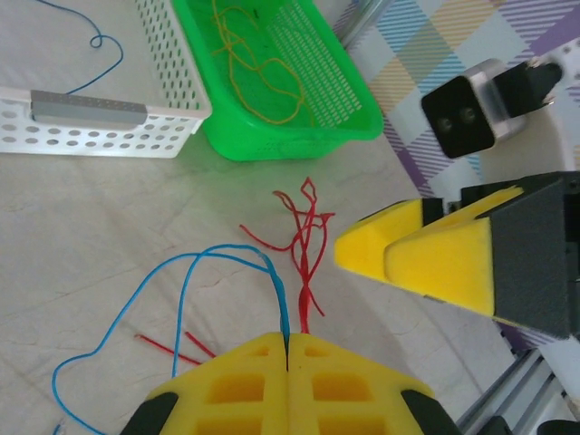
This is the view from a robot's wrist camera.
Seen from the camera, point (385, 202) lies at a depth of 57.8 centimeters.
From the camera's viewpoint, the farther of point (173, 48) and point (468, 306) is point (173, 48).
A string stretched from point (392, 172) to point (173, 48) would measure 41.9 centimeters.
